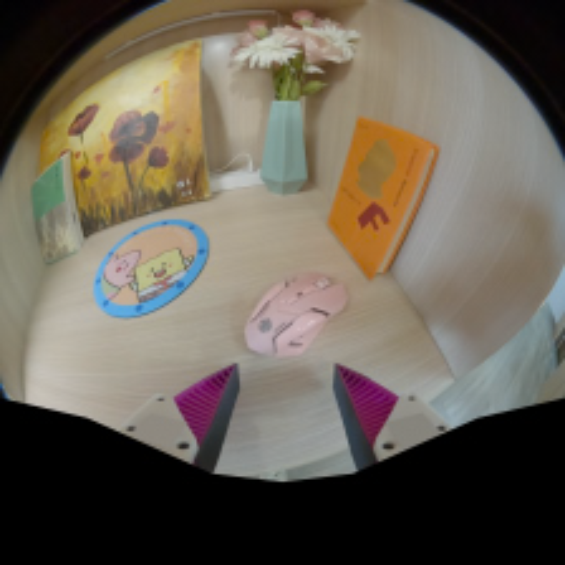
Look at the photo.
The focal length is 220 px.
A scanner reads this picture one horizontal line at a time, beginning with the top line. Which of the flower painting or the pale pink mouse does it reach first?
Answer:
The flower painting.
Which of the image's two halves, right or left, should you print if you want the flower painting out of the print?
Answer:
Right.
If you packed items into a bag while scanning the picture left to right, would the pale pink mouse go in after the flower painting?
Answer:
Yes.
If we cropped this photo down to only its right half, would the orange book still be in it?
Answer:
Yes.
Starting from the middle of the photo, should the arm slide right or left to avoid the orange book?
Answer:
Left.
